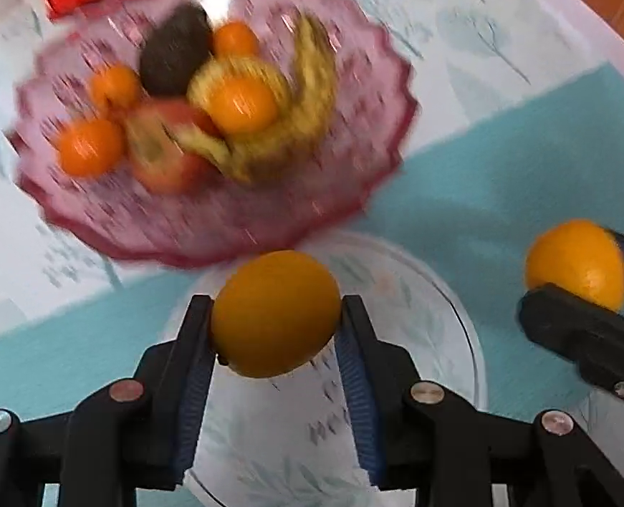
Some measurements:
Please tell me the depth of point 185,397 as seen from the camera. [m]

0.081 m

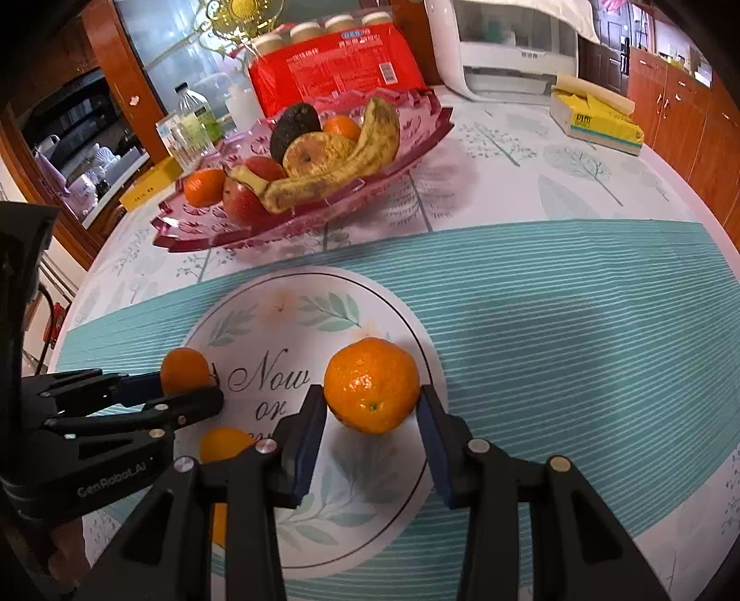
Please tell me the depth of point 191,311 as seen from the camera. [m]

0.208 m

